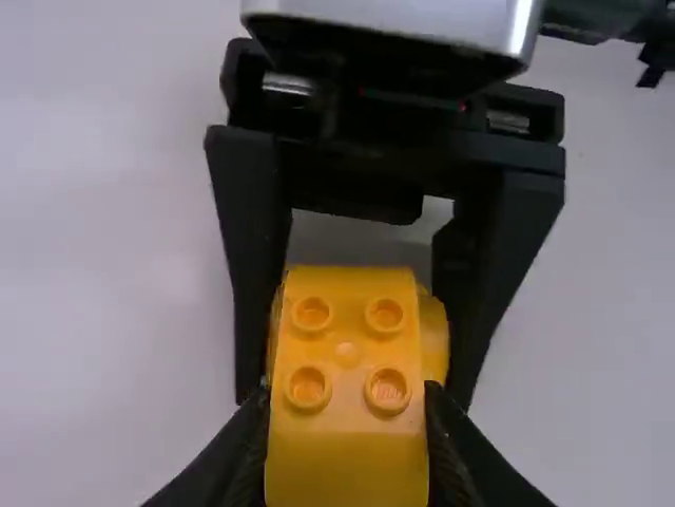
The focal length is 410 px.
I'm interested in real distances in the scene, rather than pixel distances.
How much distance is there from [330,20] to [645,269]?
0.655 feet

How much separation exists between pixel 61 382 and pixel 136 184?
94 mm

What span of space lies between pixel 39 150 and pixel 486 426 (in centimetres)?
23.4

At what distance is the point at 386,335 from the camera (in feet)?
0.297

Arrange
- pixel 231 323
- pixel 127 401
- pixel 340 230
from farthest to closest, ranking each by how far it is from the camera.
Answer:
pixel 340 230, pixel 231 323, pixel 127 401

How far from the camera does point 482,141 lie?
0.368 feet

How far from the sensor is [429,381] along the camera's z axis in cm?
9.1

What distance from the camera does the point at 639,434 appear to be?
0.488 feet

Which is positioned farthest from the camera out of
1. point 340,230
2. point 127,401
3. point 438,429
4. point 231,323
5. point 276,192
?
point 340,230

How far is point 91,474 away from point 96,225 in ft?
0.329

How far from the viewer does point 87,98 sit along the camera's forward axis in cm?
22.4

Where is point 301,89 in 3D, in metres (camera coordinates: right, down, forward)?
(-0.013, -0.046, 0.113)

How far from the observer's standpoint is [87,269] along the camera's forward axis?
164 millimetres

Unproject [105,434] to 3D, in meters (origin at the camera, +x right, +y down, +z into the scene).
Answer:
(-0.077, 0.057, 0.131)

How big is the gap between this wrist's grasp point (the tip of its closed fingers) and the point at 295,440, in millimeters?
17

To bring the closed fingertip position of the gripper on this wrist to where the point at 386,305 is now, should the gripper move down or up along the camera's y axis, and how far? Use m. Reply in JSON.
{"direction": "up", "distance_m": 0.023}

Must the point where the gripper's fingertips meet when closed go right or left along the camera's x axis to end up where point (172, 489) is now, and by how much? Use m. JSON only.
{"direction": "left", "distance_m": 0.024}

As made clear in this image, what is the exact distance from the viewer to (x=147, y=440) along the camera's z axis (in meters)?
0.131

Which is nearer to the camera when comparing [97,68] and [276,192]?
[276,192]

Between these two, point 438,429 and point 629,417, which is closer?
point 438,429

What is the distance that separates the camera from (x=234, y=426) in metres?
0.072

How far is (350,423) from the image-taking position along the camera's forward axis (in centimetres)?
8.2

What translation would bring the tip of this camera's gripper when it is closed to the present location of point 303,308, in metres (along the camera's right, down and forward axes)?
(-0.010, -0.023, 0.001)

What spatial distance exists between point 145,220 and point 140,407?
0.270ft

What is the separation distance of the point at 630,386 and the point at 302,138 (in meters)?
0.155

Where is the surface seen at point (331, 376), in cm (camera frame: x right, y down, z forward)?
(-0.3, 2.5, 8.7)

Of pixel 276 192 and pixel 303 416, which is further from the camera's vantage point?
pixel 276 192
